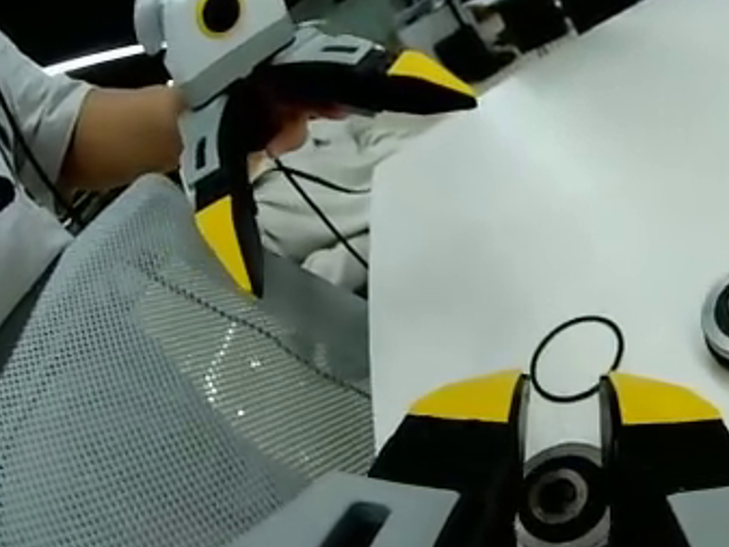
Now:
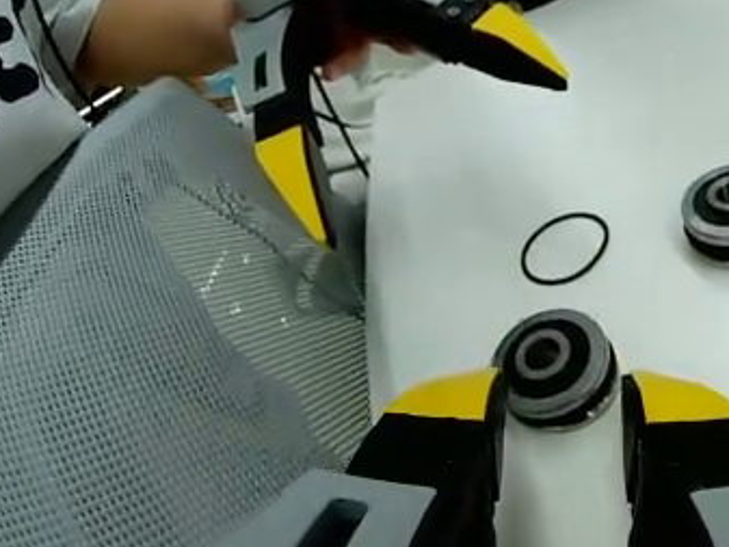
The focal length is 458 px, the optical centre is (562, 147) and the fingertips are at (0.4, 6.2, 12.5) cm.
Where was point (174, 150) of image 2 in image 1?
[163, 250]
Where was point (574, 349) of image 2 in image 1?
[590, 491]
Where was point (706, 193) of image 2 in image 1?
[728, 298]
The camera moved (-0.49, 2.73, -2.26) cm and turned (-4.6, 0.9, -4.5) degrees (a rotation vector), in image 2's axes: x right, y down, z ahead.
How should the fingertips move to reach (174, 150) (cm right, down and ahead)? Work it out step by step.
In image 1: (163, 250)
Lens distortion: too large to triangulate
Depth by eye ≈ 20.0 cm
Right of the camera ≈ -23.2 cm
Down from the camera ≈ 0.2 cm
Offset = (right, down, depth) - fingertips = (-23.2, 0.2, 20.0) - (0.4, 6.2, 12.5) = (-23.6, -6.0, 7.5) cm
If I closed now, would that point be between the fingertips? no
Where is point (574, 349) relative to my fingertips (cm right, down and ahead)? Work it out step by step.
In image 1: (590, 491)
Lens distortion: too large to triangulate
Depth by eye ≈ 13.7 cm
Right of the camera ≈ 0.4 cm
Down from the camera ≈ 6.5 cm
Offset = (right, down, depth) - fingertips = (0.4, 6.5, 13.7) - (0.4, 6.2, 12.5) = (0.0, 0.3, 1.2) cm
If I closed now, would that point be between the fingertips? maybe
